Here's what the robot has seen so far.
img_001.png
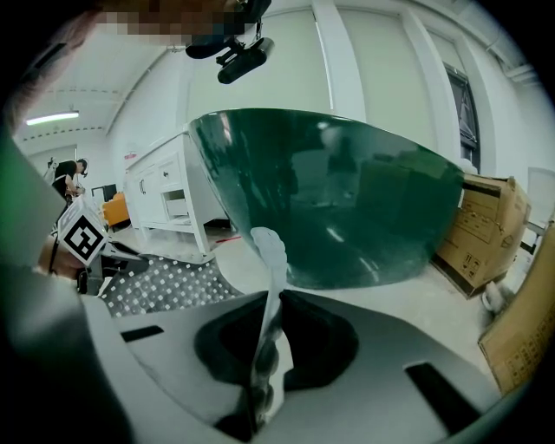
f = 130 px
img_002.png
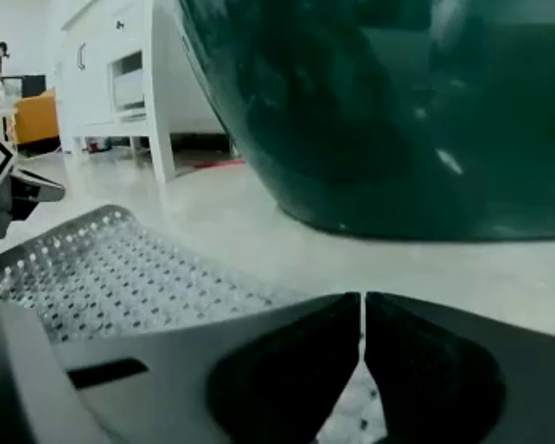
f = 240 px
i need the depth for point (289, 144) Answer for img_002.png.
14 inches
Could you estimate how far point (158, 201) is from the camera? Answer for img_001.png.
31 inches
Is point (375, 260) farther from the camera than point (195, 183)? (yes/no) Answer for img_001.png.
No
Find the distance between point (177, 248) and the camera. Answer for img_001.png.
35 inches
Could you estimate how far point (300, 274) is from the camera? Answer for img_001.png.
17 inches
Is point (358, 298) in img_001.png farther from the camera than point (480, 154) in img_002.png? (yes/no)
Yes
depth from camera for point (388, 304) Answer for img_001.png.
14 inches
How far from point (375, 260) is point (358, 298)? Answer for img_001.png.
7 inches
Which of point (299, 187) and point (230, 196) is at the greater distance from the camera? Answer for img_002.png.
Point (230, 196)
